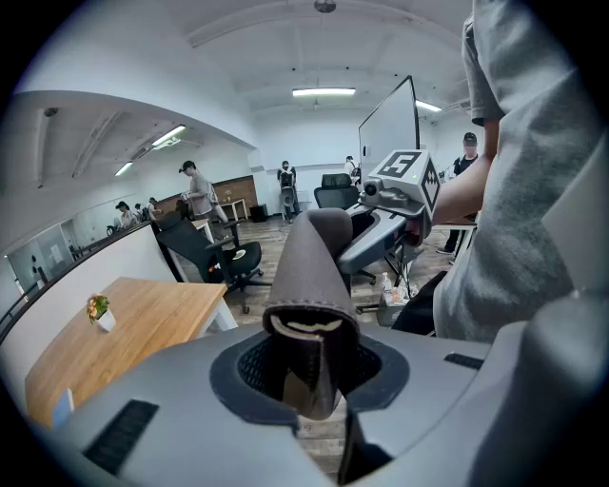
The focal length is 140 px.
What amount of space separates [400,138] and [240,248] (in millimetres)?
1760

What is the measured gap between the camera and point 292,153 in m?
3.647

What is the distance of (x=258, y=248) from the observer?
1476 millimetres

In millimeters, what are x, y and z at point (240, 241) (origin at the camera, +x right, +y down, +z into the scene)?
(-1381, -60, 2985)

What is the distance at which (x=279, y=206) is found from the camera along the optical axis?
440.0 cm

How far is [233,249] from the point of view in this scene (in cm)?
151.1

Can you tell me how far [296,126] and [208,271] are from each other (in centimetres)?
413.9

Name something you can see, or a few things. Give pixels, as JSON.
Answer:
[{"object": "brown leather handle strap", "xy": [308, 276]}]

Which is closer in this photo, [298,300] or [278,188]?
[298,300]

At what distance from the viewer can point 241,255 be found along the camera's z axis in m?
1.393

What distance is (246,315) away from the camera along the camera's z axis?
127.7 centimetres

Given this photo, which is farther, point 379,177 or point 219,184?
point 219,184

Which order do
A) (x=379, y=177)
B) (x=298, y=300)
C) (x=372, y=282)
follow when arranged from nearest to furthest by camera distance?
(x=298, y=300) → (x=379, y=177) → (x=372, y=282)

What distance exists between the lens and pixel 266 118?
10.515ft

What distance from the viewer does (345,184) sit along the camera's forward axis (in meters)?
1.522

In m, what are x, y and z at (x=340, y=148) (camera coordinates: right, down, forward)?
(1.020, -2.656, 3.517)

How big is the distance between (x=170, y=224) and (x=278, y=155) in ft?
11.687

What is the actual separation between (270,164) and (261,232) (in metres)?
2.099
